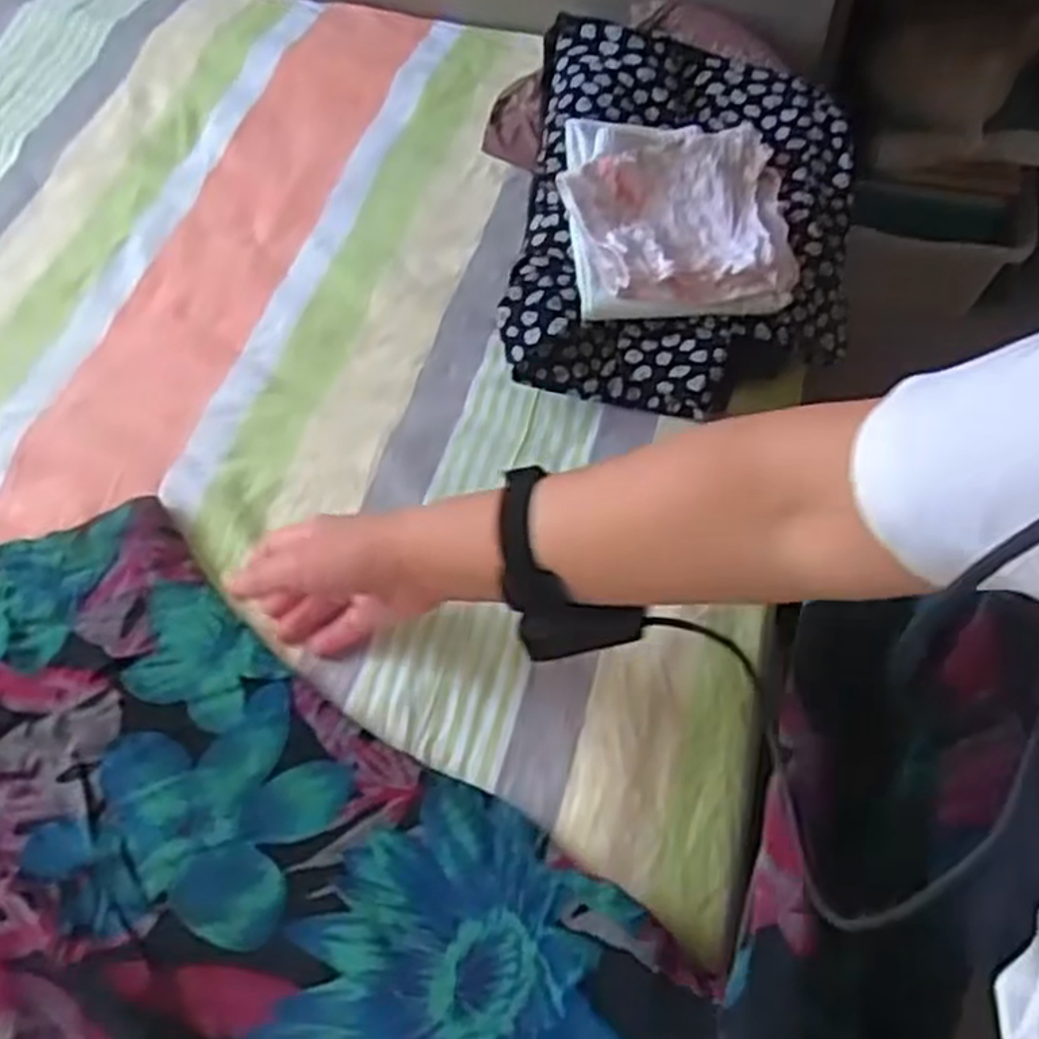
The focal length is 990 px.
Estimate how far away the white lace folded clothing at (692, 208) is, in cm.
74.0
